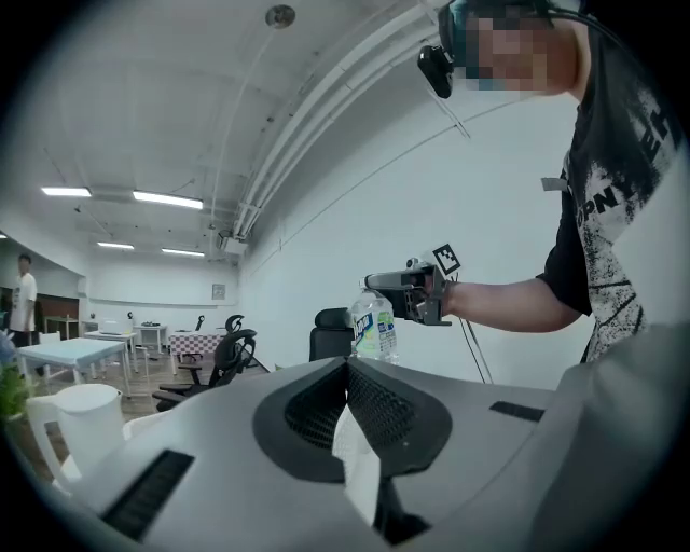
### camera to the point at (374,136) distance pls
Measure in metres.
~1.18 m.

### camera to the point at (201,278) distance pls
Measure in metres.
~4.44 m.

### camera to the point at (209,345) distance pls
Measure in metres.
~2.50 m.

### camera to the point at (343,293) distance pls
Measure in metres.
~1.35 m.

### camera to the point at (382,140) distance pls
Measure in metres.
~1.12 m.

